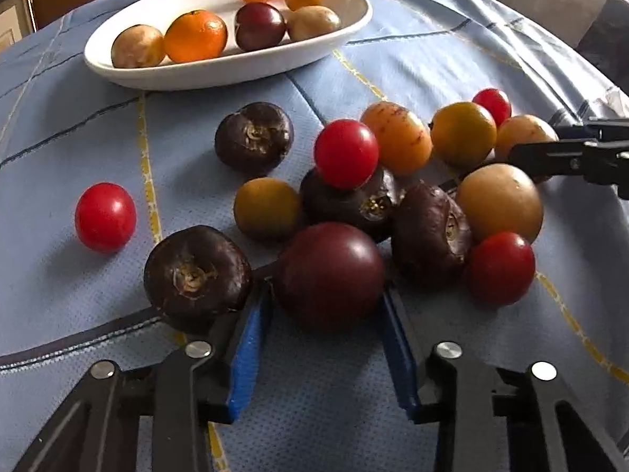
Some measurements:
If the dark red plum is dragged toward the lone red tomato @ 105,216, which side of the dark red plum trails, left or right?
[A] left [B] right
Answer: B
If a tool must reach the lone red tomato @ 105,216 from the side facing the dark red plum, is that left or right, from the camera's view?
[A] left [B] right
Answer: B
